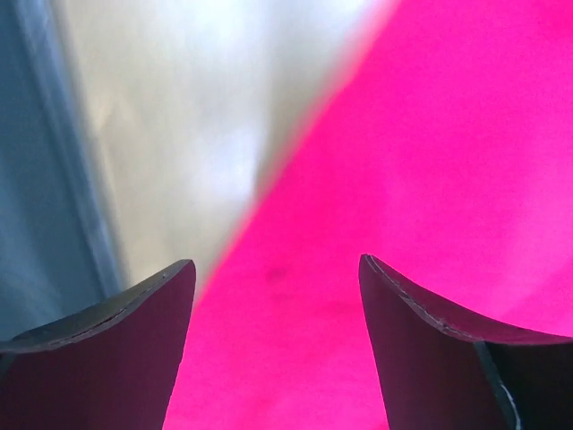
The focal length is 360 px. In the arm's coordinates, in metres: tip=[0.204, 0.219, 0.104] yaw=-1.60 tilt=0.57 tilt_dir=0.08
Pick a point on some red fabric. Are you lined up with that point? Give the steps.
Red fabric: pixel (434, 169)
Going straight down, the gripper lands at: (288, 213)
Error right in the picture ~ 0.082 m
Error up in the picture ~ 0.028 m
Picture right, in the arm's axes = (cos(yaw), sin(yaw)) = (cos(-1.60), sin(-1.60)) = (-0.029, -1.000)
Picture up, in the arm's axes = (-sin(yaw), cos(yaw)) = (1.000, -0.029)
Move = error right * picture right + error up * picture up = 0.082 * (-0.029, -1.000) + 0.028 * (1.000, -0.029) = (0.026, -0.083) m
Target = tip + move = (0.204, 0.219) + (0.026, -0.083) = (0.230, 0.136) m
Length of the move = sqrt(0.026**2 + (-0.083)**2) = 0.087 m
Lined up (within 0.02 m)? 0.087 >= 0.02, so no
